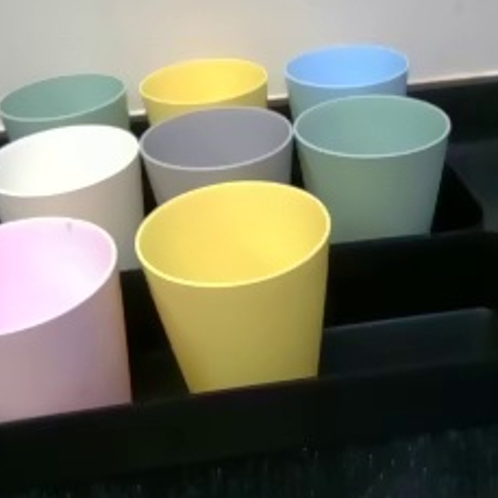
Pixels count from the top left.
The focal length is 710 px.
**Question:** If the robot finishes with the pink cup at pixel 14,305 and moves on to the yellow cup at pixel 231,240, is its sideways motion in the image to the left or right?
**Answer:** right

**Question:** A bar sliding in from the left side of the image would reach which one last, the white cup at pixel 92,192 or the pink cup at pixel 14,305?
**Answer:** the white cup

**Question:** Drawing a vertical divider line midway between the grey cup at pixel 222,144 and the white cup at pixel 92,192, which side of it is the white cup at pixel 92,192 on, left or right?
**Answer:** left

